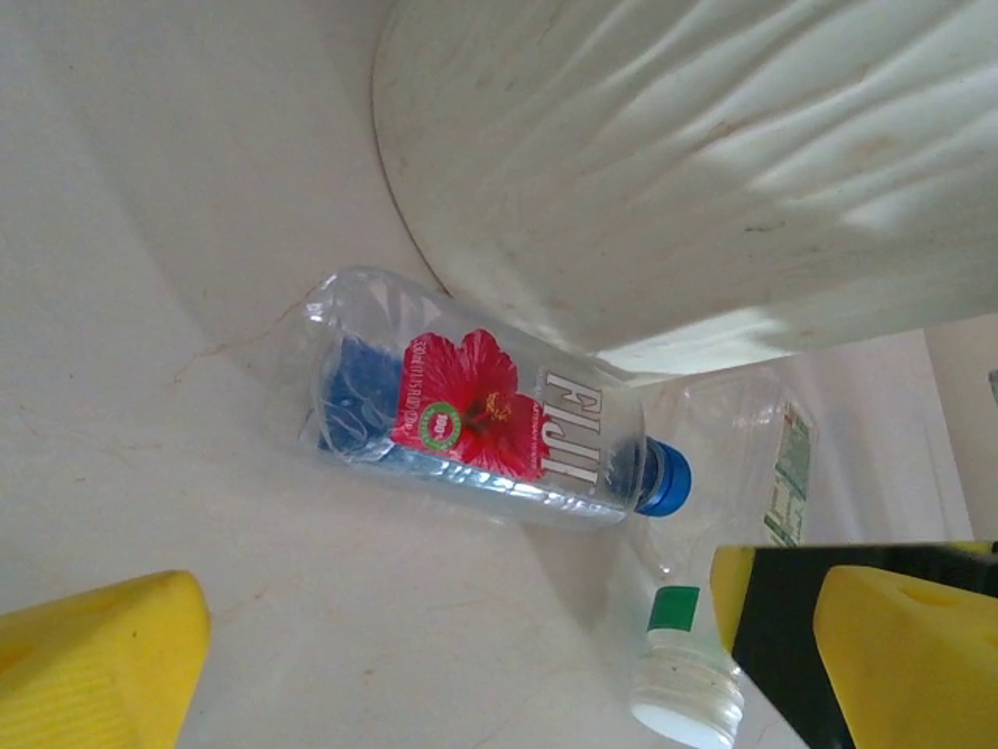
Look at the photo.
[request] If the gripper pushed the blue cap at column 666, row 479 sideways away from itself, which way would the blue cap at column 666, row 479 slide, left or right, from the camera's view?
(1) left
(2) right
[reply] (2)
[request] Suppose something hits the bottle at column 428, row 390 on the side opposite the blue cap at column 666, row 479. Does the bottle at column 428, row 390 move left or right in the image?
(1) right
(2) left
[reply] (1)
